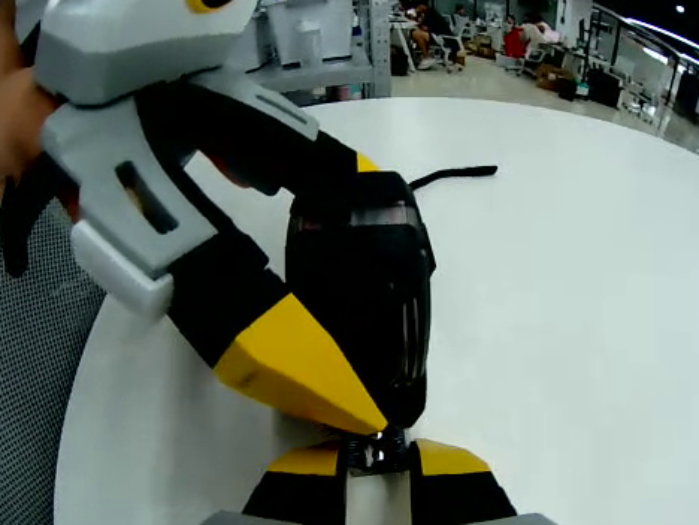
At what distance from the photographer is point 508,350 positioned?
139 millimetres

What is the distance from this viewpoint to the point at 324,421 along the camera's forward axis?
7.9 centimetres

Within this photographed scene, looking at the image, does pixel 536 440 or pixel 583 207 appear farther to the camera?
pixel 583 207

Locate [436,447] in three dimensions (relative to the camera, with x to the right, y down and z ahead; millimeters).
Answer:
(27, 59, 86)

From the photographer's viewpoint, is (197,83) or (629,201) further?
(629,201)

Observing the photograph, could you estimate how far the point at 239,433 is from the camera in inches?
4.94

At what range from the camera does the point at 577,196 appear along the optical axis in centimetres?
22.9

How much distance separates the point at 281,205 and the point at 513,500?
24.4 centimetres

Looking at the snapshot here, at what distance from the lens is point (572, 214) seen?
21.1 cm

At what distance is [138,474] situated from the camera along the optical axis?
10.8cm

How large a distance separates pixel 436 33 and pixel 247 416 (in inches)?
168.49

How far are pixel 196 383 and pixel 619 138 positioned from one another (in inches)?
24.85

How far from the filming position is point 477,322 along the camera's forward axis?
15.3 cm

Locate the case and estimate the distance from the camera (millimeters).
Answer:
(365, 275), 84 millimeters

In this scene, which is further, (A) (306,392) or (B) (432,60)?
(B) (432,60)

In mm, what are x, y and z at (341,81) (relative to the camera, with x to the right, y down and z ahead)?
(-35, -526, 814)

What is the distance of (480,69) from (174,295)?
4789mm

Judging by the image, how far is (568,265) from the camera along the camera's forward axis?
174 mm
